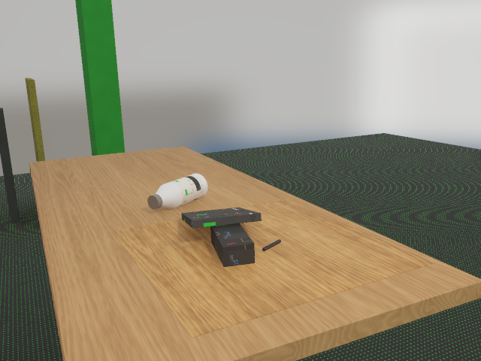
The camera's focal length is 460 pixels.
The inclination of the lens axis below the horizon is 14°.
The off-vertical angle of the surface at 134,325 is 90°.
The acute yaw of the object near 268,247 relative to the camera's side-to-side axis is 51°.
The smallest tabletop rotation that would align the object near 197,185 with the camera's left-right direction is 58°.
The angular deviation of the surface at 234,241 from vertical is 89°.
